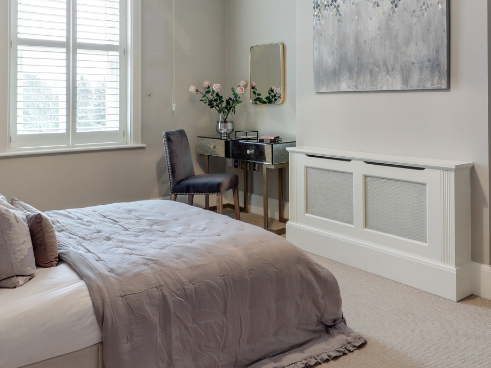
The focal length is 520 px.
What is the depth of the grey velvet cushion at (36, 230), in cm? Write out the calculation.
Edges: (16, 197), (45, 267)
True size ~ 31.7 cm
Apparent size = sqrt((45 - 16)**2 + (267 - 197)**2) = 76 px
Distance = focal length * true size / apparent size = 520 * 31.7 / 76 = 216.9 cm
